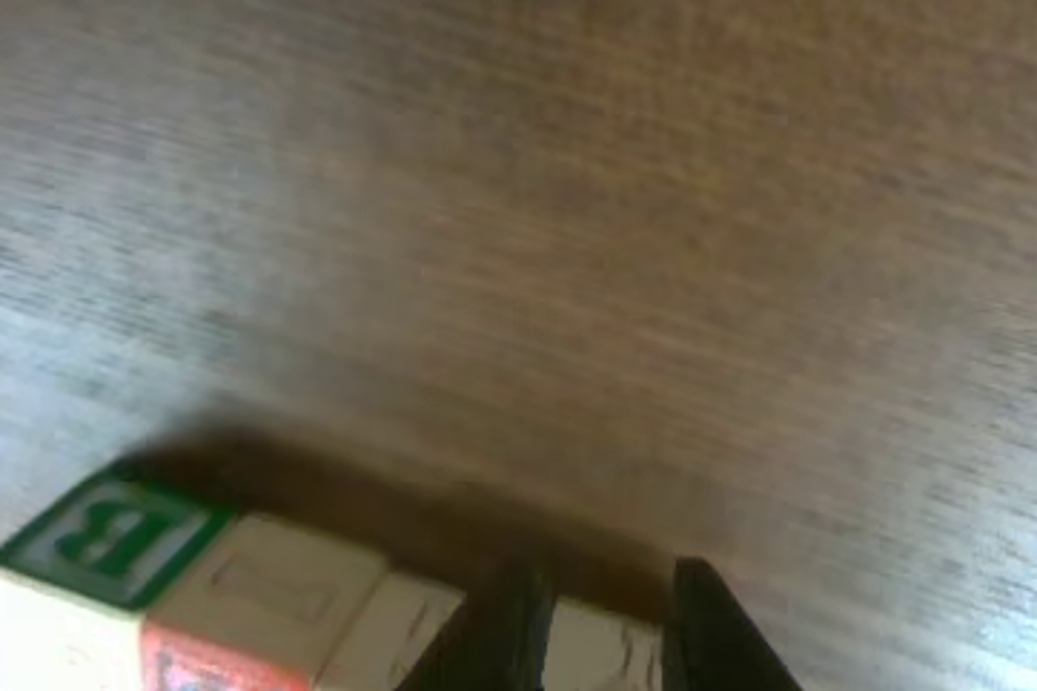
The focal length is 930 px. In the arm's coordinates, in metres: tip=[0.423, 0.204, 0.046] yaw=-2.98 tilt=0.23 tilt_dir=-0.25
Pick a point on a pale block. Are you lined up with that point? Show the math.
Pale block: pixel (411, 609)
Going straight down, the gripper lands at: (668, 376)
Error right in the image ≈ -0.042 m
Error up in the image ≈ -0.045 m
Image right, in the arm's axes = (cos(yaw), sin(yaw)) = (cos(-2.98), sin(-2.98)) = (-0.987, -0.161)
Image up, in the arm's axes = (-sin(yaw), cos(yaw)) = (0.161, -0.987)
Move = error right × image right + error up × image up = -0.042 × (-0.987, -0.161) + (-0.045) × (0.161, -0.987) = (0.034, 0.051) m
Goal = tip + move = (0.423, 0.204) + (0.034, 0.051) = (0.457, 0.255) m
Length of the move = √(0.034² + 0.051²) = 0.061 m
Lined up (within 0.02 m)? 0.061 ≥ 0.02, so no
